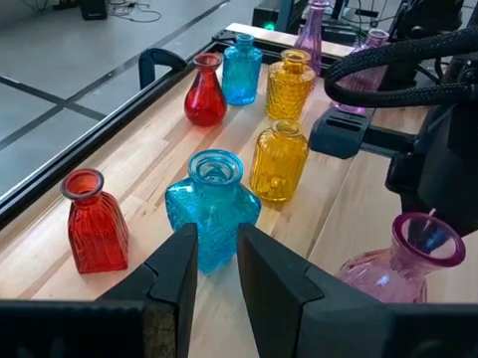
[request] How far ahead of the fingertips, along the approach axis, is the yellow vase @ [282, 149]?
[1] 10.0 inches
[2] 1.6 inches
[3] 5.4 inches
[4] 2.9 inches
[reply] 1
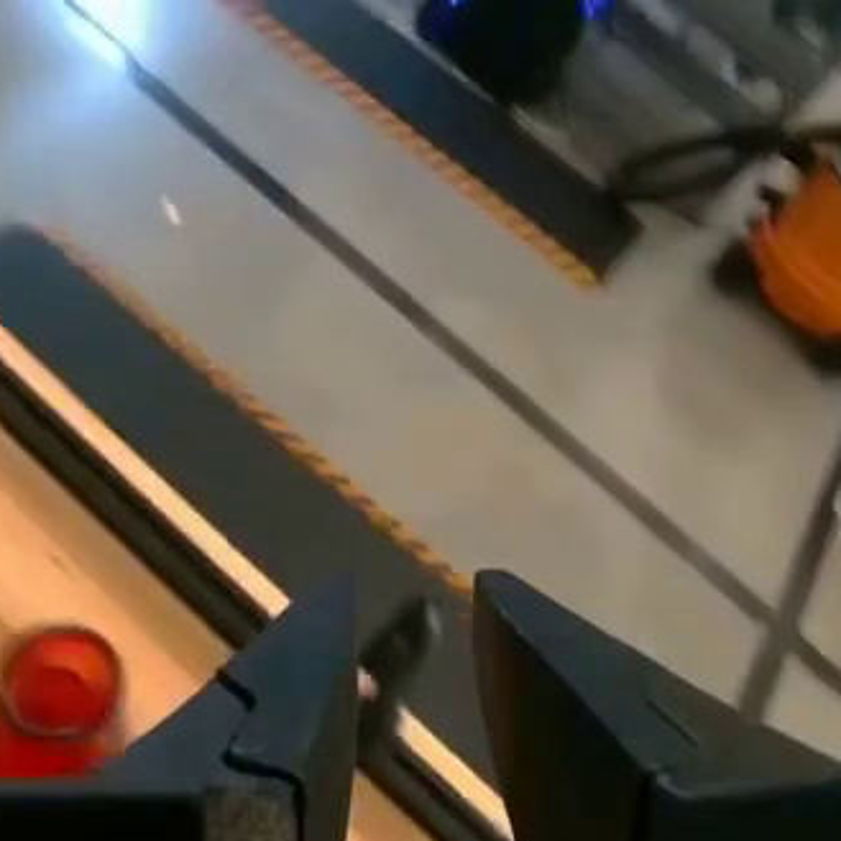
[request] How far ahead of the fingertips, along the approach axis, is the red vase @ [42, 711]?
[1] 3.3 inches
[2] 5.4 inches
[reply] 2
